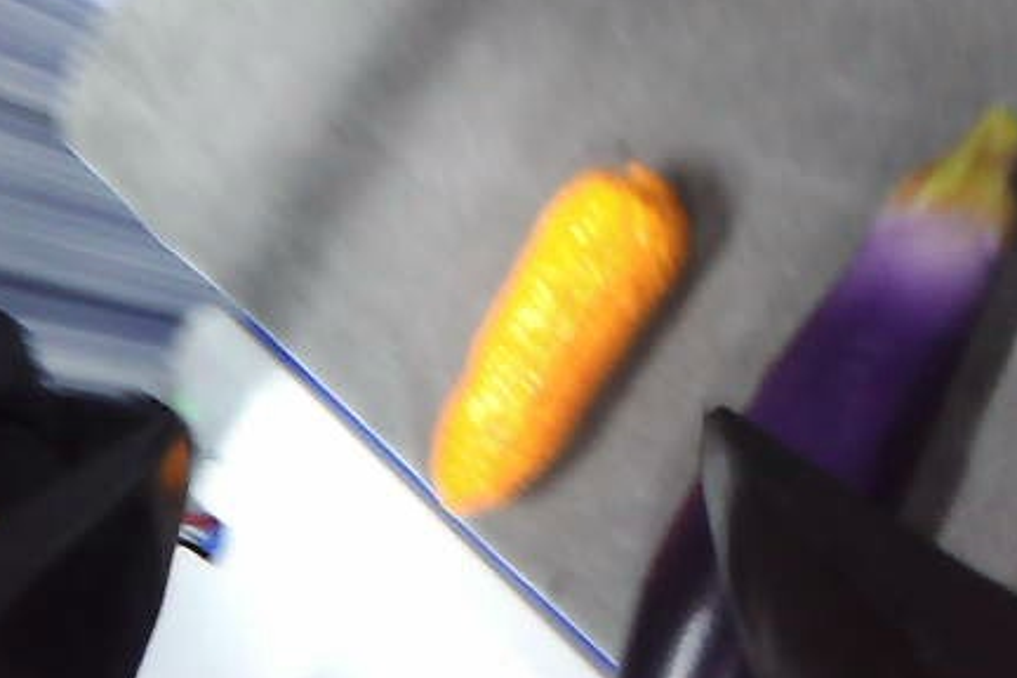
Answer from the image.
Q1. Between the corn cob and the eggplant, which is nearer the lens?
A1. The eggplant.

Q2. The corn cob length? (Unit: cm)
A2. 13.7 centimeters.

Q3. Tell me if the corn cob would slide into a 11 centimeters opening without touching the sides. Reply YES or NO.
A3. YES.

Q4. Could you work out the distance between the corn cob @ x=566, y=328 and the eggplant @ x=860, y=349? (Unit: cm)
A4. 9.9 centimeters.

